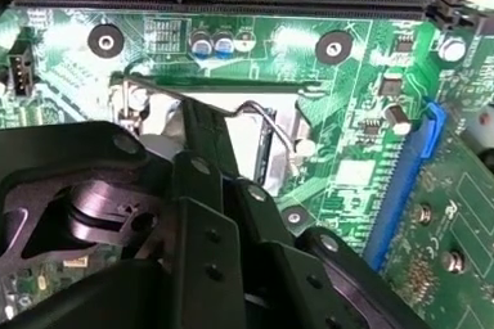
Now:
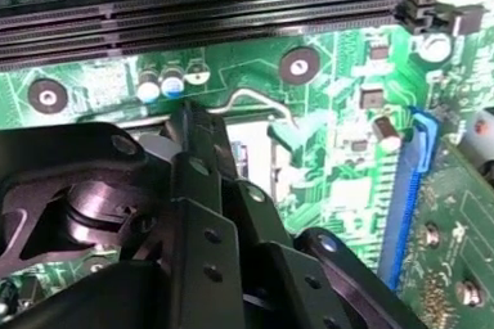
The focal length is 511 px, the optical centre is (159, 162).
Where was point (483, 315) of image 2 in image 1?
[463, 280]
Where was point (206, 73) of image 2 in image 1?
[252, 42]
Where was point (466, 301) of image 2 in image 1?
[450, 269]
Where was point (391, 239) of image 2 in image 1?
[383, 220]
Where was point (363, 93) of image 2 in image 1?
[384, 80]
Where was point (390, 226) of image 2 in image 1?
[384, 208]
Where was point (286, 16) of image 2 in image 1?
out of view
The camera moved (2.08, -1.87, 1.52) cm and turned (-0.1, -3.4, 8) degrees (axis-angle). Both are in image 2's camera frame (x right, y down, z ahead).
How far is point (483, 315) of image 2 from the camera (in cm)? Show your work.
Same point in image 1: (463, 280)
Lens distortion: small
With the camera's turn undone = (463, 280) rotated by (0.1, 3.4, -8) degrees = (520, 236)
Shift in y = 236 − 315 = -79 px
Pixels from centre = 236 − 162 = 74 px
Depth = (focal length × move down − pixels from centre × move ahead) / shift = (511 × (-1.87) − 74 × 1.52) / (-79) = (-955.57 − 112.48) / (-79) = -1068.05 / (-79) = 13.5 cm
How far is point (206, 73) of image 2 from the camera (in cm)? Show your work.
Same point in image 1: (252, 42)
Lens distortion: small
With the camera's turn undone = (252, 42) rotated by (0.1, 3.4, -8) degrees = (266, 26)
Shift in x = 266 − 206 = 60 px
Pixels from centre = 266 − 159 = 107 px
Depth = (focal length × move right − pixels from centre × move ahead) / shift = (511 × 2.08 − 107 × 1.52) / 60 = (1062.88 − 162.64) / 60 = 900.24 / 60 = 15.0 cm
